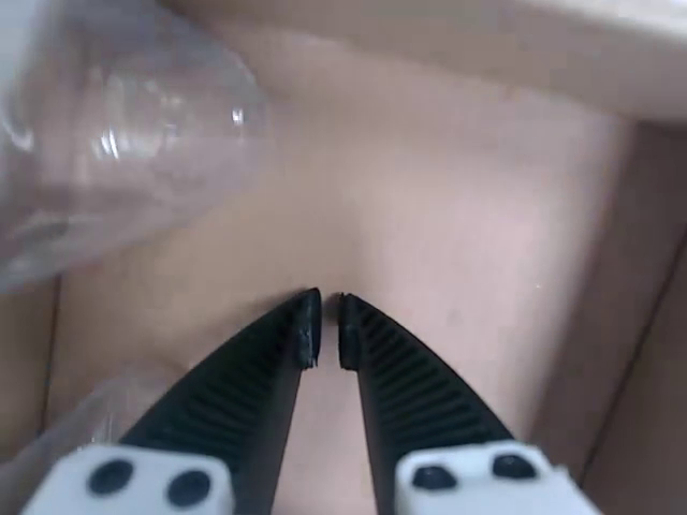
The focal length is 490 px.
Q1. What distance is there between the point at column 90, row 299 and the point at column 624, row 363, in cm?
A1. approx. 16.1 cm

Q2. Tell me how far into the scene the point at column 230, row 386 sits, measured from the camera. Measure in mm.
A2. approx. 100 mm

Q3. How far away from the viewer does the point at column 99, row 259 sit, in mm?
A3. approx. 150 mm

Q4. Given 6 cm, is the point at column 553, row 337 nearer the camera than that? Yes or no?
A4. no

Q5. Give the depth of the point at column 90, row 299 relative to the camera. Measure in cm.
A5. approx. 15.3 cm

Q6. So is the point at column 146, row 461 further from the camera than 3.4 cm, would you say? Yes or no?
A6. yes

